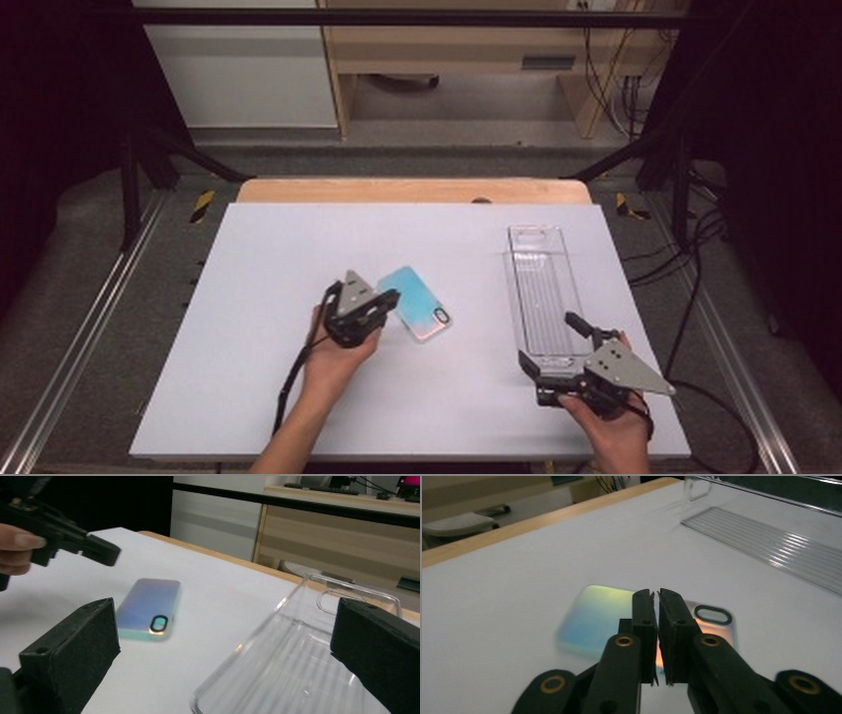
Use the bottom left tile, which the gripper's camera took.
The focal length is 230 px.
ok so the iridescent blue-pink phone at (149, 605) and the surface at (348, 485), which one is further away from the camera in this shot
the surface at (348, 485)
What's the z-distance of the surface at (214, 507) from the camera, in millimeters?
1659 mm
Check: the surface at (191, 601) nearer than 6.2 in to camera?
nope
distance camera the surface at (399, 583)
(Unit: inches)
48.0 in
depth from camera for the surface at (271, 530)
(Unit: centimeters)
151.4 cm
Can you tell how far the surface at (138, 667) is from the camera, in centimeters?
23.0 cm
